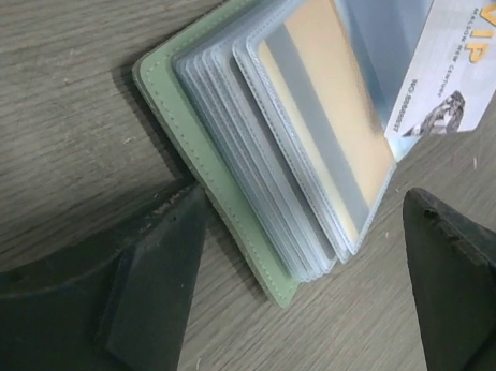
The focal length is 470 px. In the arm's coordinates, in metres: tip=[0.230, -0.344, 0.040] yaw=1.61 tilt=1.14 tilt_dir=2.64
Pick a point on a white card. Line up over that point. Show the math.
White card: pixel (475, 29)
Going straight down, the gripper lands at: (285, 194)
Offset right in the image ≈ 0.064 m
Offset up in the image ≈ 0.061 m
Image right, in the arm's axes = (cos(yaw), sin(yaw)) = (cos(1.61), sin(1.61)) = (-0.039, 0.999)
Image up, in the arm's axes = (-sin(yaw), cos(yaw)) = (-0.999, -0.039)
Move = offset right × image right + offset up × image up = 0.064 × (-0.039, 0.999) + 0.061 × (-0.999, -0.039) = (-0.063, 0.062) m
Target = tip + move = (0.230, -0.344) + (-0.063, 0.062) = (0.167, -0.282) m
Distance to move = √((-0.063)² + 0.062²) = 0.088 m
Lined up to begin with (within 0.02 m)? 0.088 ≥ 0.02, so no
